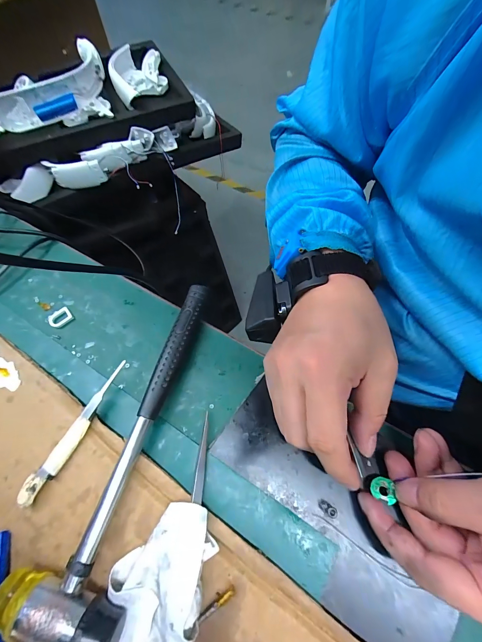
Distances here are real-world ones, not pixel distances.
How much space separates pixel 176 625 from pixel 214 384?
0.149 m

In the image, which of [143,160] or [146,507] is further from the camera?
[143,160]

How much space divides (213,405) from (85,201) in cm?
45.6

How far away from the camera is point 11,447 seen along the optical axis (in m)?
0.224

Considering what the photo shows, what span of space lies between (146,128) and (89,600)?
60.5 centimetres

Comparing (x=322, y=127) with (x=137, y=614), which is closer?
(x=137, y=614)

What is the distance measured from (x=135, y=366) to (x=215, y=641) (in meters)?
0.197

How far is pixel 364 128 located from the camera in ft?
0.766

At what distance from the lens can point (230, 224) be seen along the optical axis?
119.1cm

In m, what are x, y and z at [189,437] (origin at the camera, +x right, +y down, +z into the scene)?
(-0.043, 0.097, 0.235)

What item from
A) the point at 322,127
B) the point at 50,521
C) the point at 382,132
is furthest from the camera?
the point at 322,127

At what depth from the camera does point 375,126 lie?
0.730 ft

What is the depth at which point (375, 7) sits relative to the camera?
170mm

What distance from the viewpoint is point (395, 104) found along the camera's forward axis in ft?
0.615

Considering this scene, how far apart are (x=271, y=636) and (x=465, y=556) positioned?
0.413 feet

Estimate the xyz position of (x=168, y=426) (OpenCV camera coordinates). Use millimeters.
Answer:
(-61, 89, 239)

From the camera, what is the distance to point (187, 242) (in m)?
0.740

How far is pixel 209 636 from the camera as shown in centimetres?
17.4

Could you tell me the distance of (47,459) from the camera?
0.708 feet

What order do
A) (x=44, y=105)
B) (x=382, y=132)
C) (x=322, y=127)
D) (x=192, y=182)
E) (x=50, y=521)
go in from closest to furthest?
(x=50, y=521) → (x=382, y=132) → (x=322, y=127) → (x=44, y=105) → (x=192, y=182)

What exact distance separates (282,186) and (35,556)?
0.369m

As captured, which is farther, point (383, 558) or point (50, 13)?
point (50, 13)

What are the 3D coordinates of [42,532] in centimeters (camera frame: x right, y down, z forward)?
(-14.0, 14.9, 20.0)
